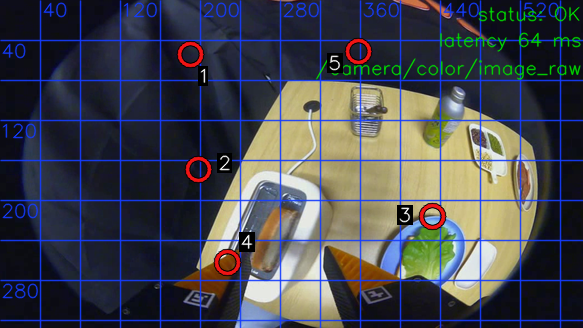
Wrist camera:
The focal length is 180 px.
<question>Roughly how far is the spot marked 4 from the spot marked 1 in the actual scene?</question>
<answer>33 inches</answer>
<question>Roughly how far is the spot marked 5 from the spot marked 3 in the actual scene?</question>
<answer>24 inches</answer>
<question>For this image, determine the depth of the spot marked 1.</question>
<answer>21 inches</answer>
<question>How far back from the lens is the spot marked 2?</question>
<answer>28 inches</answer>
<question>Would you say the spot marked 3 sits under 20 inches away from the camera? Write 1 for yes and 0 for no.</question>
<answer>1</answer>
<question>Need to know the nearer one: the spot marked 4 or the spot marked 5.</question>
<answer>The spot marked 4</answer>
